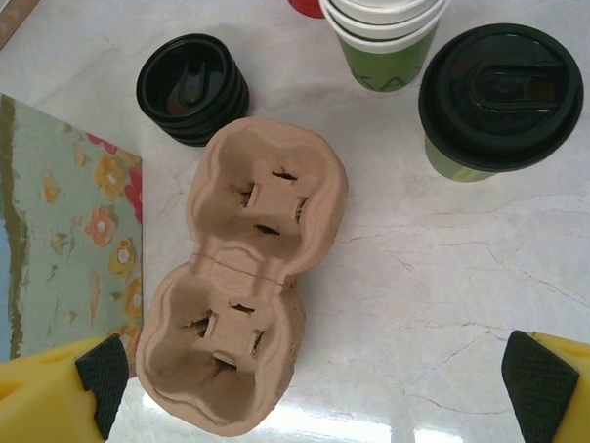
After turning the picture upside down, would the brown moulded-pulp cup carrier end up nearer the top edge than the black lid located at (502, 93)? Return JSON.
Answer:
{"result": "yes"}
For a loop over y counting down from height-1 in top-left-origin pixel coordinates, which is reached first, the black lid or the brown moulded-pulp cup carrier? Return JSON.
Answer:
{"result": "the brown moulded-pulp cup carrier"}
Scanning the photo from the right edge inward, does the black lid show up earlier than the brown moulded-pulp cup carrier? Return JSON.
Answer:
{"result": "yes"}
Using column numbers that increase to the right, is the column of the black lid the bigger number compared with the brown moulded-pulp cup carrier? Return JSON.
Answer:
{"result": "yes"}
